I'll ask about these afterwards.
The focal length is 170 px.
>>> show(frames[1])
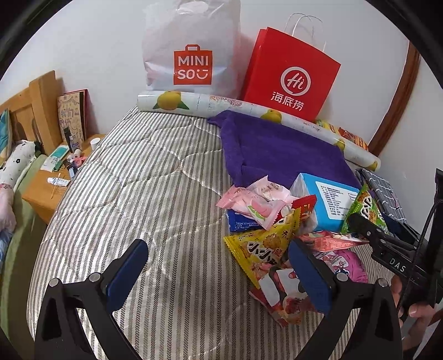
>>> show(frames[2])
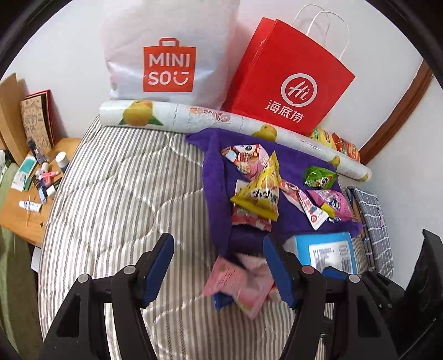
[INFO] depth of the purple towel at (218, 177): 23.9 centimetres
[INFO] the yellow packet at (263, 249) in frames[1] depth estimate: 16.0 centimetres
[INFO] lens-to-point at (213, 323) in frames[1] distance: 13.3 centimetres
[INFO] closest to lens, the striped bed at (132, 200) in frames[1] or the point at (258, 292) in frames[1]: the point at (258, 292) in frames[1]
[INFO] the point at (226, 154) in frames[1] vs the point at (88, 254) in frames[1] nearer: the point at (88, 254) in frames[1]
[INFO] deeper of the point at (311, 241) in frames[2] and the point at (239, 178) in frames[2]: the point at (239, 178) in frames[2]
